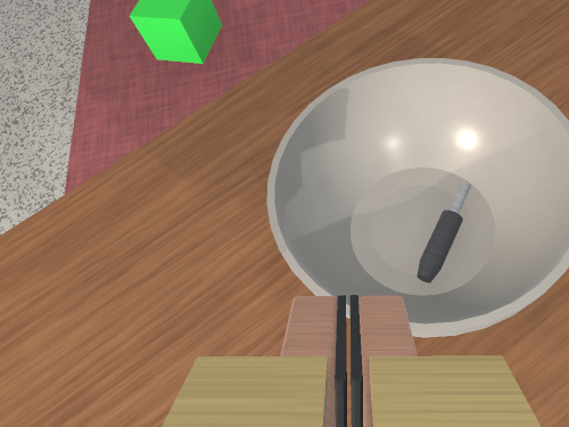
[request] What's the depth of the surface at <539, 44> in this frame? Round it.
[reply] 0.25 m.
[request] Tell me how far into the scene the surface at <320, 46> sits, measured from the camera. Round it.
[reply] 0.29 m.
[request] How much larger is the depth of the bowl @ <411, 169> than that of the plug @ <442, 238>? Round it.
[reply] 0.03 m.
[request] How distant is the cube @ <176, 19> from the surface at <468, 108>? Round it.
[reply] 0.17 m.
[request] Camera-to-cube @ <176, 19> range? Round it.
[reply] 0.28 m.
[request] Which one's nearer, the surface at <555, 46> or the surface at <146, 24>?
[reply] The surface at <555, 46>.
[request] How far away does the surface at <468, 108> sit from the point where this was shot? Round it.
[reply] 0.21 m.
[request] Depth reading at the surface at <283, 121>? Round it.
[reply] 0.27 m.
